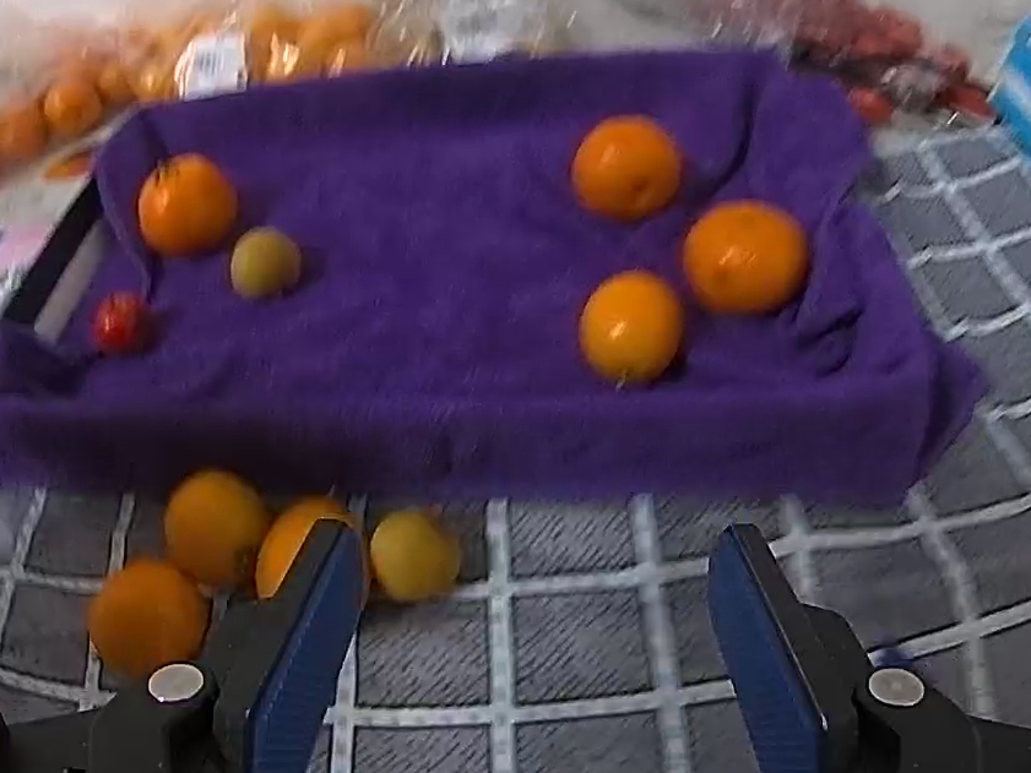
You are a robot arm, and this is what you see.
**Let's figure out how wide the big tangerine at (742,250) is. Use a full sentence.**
A grasp on the big tangerine at (742,250) requires a jaw opening of about 42 mm.

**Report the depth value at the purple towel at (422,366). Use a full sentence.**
The estimated depth of the purple towel at (422,366) from the camera is 252 mm.

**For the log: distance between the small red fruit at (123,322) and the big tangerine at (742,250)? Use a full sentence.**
From the small red fruit at (123,322) to the big tangerine at (742,250) it is 226 mm.

